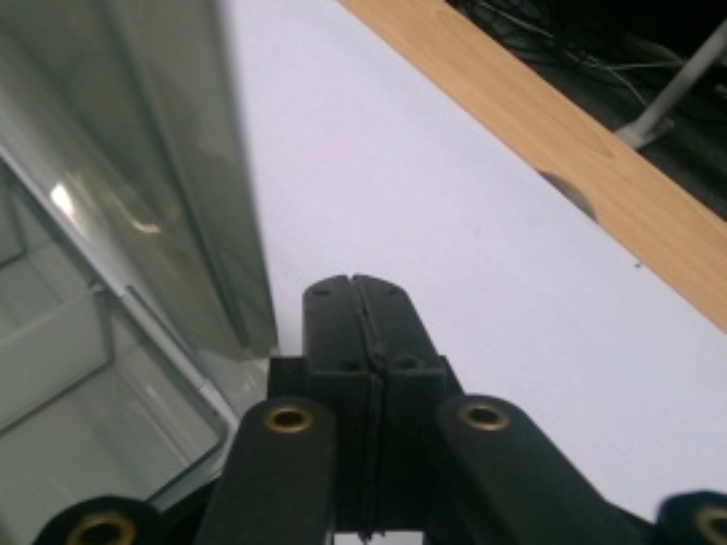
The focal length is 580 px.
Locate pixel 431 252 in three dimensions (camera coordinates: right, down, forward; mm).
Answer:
(25, -8, 227)

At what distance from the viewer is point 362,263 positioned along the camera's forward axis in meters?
0.214

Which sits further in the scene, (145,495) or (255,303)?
(255,303)

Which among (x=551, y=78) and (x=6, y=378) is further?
(x=551, y=78)

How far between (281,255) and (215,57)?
109mm

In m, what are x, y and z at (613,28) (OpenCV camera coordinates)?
(0.693, -0.685, 1.731)

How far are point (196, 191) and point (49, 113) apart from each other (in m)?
0.067

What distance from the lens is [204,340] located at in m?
0.177

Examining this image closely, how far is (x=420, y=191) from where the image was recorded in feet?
0.801

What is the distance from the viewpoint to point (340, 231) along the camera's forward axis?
8.64 inches

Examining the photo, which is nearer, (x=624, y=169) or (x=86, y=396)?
(x=86, y=396)

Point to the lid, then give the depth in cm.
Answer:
[134, 129], 21.5 cm

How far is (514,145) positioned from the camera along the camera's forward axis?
312 mm

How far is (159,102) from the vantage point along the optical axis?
8.90 inches

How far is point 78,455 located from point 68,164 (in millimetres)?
108

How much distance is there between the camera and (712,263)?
0.304m

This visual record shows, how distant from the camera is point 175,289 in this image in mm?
184

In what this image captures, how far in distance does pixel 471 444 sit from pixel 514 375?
0.477 ft
